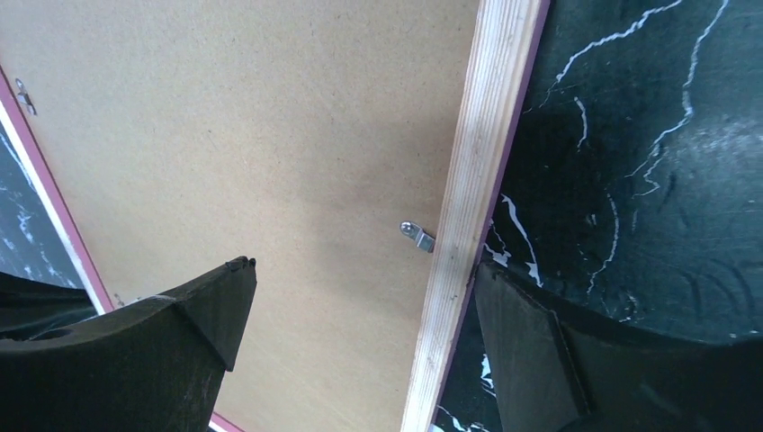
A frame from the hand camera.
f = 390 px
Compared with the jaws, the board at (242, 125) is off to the left.
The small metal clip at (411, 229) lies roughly 3.0 cm from the fingertips.
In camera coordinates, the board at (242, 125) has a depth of 18.5 cm.
